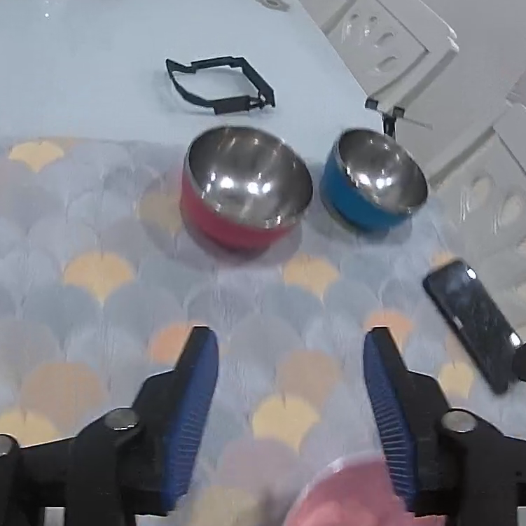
Am I right that the blue bowl is wider than 200 mm? Yes or no?
no
Using depth, how far is the blue bowl at <382, 169> from the black phone at <464, 302>? Use millimeters. Just the number.
177
